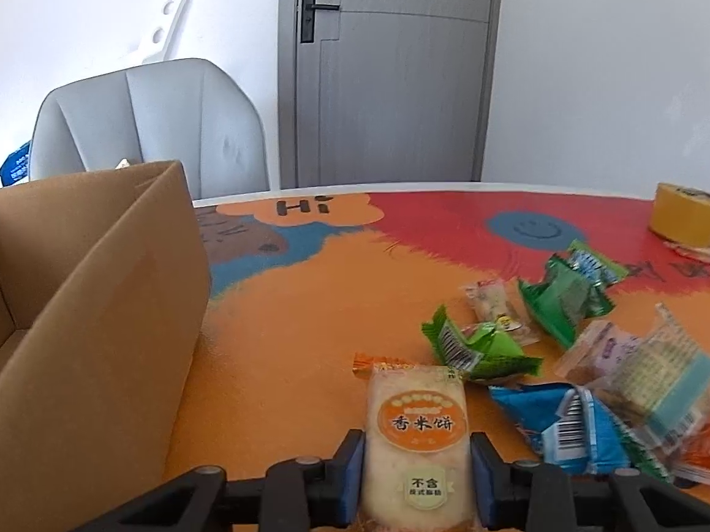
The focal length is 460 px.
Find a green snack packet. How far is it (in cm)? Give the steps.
Pixel: (487, 354)
Edge pixels: (432, 319), (516, 375)
Span in pixels = sqrt((516 - 432)**2 + (375 - 319)**2) = 101 px
True span ~ 4.7 cm
Distance = focal length * true span / span in pixels = 460 * 4.7 / 101 = 21.4 cm
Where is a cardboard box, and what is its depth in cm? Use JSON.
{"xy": [73, 288], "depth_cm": 9.9}
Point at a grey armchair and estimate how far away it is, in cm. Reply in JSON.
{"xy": [185, 111], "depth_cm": 71.8}
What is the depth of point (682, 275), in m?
0.36
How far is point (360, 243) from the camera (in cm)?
35.1
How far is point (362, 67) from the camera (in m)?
1.56
